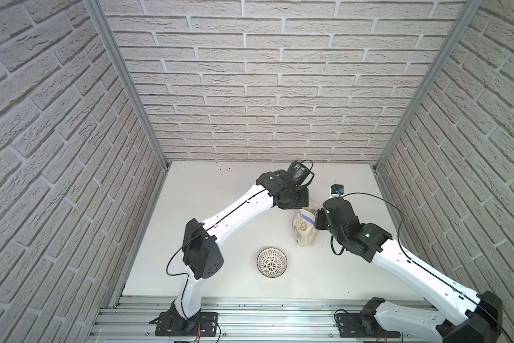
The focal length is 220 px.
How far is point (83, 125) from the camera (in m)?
0.682
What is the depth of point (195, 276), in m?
0.524
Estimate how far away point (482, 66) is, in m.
0.678
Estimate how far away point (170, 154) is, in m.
1.215
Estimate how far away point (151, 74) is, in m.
0.890
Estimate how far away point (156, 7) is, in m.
0.724
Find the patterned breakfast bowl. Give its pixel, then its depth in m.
(272, 262), 0.879 m
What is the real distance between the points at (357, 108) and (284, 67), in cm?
38.5
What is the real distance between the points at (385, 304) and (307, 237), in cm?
30.4
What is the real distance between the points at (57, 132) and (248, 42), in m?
0.651
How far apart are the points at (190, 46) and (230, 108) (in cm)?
27.3
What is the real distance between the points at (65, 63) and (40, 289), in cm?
59.9
